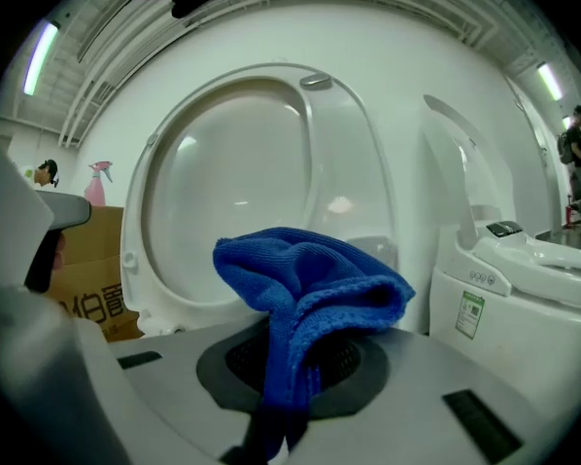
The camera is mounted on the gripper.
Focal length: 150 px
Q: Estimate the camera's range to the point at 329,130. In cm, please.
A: 12.5 cm
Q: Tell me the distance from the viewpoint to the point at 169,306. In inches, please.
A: 6.1 in
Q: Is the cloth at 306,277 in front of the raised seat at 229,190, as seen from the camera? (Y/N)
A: Y
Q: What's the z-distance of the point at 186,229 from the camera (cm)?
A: 15.7 cm
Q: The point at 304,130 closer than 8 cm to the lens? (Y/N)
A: N
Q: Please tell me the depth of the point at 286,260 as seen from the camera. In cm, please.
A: 8.2 cm
